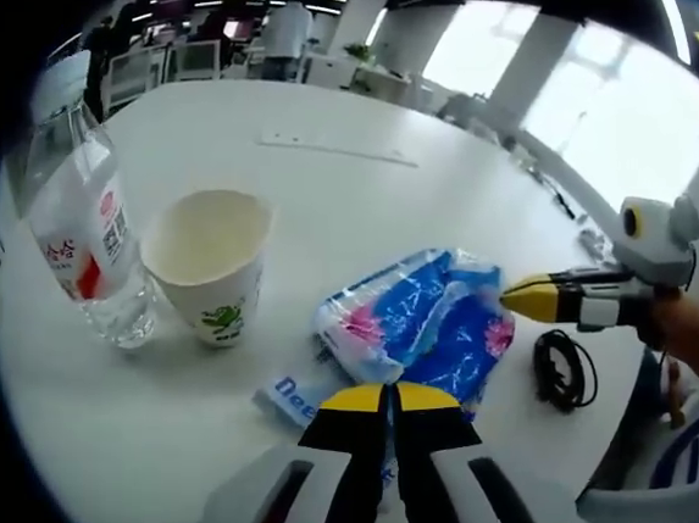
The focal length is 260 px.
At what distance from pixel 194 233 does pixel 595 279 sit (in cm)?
30.3

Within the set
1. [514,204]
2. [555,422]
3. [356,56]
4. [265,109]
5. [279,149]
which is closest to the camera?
[555,422]

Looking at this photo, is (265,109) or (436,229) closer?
(436,229)

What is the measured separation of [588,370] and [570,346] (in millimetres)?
74

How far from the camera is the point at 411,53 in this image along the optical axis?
140.75 inches

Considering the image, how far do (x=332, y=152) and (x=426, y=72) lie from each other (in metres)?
4.452

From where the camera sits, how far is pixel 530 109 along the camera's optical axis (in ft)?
6.152

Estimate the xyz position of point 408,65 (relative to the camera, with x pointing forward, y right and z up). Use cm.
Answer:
(371.9, 94.9, 368.8)

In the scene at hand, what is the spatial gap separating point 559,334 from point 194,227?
15.06 inches

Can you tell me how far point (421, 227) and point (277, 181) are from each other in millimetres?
189

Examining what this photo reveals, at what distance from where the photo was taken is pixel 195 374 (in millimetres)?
136

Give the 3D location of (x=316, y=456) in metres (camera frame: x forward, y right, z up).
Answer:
(0.055, -0.011, -0.052)

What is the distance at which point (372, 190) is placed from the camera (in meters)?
0.343

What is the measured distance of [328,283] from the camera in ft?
0.713

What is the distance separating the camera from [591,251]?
56.7 centimetres

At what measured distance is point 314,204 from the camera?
0.939 feet

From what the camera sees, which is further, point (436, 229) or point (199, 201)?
point (436, 229)

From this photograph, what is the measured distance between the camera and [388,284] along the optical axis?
6.81 inches

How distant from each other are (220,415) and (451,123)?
2201 mm

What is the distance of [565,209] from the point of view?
0.795 meters

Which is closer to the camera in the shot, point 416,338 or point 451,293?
point 416,338

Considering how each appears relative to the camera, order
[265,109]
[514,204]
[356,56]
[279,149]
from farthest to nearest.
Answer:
[356,56]
[514,204]
[265,109]
[279,149]

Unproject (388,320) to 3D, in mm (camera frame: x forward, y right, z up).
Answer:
(150, 23, -35)
